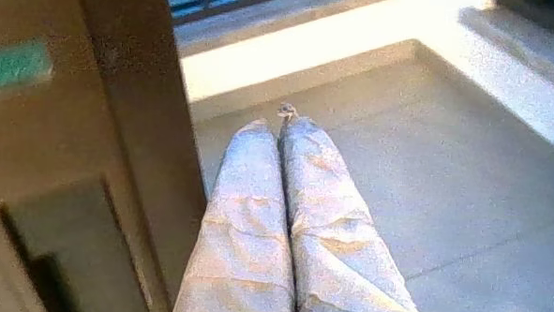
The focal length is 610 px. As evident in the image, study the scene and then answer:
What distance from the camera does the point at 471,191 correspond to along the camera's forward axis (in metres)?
1.663

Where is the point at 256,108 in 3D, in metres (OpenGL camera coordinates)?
(-0.072, 0.152, -1.978)

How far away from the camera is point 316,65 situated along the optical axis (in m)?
2.057

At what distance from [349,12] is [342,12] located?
0.082 ft

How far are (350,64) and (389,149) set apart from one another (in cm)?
43.2

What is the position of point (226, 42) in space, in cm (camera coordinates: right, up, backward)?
(-15.7, 34.0, -184.6)

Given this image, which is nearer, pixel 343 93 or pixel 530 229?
pixel 530 229

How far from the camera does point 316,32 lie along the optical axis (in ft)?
6.495

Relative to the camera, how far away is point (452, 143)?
1809 mm

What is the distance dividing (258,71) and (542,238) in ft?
3.119

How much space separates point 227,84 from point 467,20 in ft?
2.435

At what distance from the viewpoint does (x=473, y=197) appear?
164.5 centimetres

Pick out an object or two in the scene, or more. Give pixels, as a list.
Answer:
- recessed handle (87, 286)

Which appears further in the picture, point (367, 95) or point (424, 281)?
point (367, 95)

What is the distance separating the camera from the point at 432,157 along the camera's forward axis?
1764 mm

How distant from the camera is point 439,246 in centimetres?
152.3

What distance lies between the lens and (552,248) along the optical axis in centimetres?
150.9
